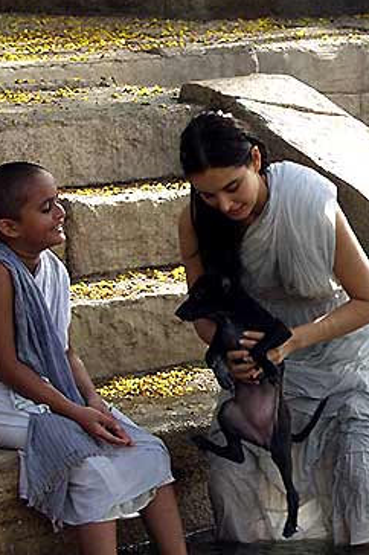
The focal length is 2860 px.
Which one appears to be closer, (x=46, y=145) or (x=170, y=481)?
(x=170, y=481)

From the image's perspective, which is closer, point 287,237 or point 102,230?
point 287,237

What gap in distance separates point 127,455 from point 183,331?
1883 mm

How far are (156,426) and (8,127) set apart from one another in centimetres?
199

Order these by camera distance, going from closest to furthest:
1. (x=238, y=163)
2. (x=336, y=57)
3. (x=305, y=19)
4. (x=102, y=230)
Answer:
(x=238, y=163), (x=102, y=230), (x=336, y=57), (x=305, y=19)

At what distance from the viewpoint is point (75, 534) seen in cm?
829

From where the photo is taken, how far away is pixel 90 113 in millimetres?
10596

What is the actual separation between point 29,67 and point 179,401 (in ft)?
10.7

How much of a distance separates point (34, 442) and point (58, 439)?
3.6 inches

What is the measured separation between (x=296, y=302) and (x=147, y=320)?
4.98ft

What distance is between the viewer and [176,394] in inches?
365

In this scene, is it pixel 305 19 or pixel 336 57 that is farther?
pixel 305 19

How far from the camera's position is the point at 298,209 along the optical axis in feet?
26.2

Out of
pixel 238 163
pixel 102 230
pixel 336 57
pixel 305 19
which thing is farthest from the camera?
pixel 305 19

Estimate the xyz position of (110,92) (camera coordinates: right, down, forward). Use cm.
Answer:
(-29, -73, 1130)

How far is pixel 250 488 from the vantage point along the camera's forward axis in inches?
324

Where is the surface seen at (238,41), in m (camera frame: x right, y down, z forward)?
(0.24, -1.04, 12.62)

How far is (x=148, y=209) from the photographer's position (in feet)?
33.5

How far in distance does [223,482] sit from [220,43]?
4.60m

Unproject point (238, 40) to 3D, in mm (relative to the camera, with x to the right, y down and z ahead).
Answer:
(242, -1061, 12773)

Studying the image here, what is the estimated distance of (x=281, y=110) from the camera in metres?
10.8

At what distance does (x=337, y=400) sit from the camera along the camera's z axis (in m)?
8.25

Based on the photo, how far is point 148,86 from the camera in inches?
465
